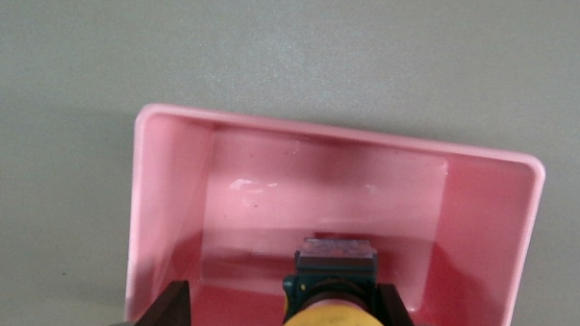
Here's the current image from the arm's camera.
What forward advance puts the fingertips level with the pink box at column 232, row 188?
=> approximately 4.4 centimeters
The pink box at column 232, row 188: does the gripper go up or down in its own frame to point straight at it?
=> up
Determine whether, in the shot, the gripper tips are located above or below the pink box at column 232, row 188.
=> below
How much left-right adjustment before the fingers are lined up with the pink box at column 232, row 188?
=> left by 3.1 centimeters
